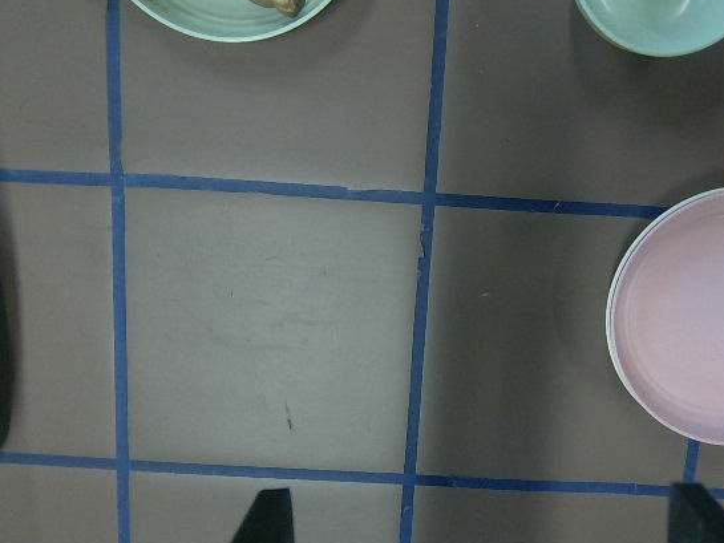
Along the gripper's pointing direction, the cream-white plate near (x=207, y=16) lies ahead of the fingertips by 31.6 centimeters.
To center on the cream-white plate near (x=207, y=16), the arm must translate left.
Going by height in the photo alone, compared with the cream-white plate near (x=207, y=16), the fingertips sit lower.
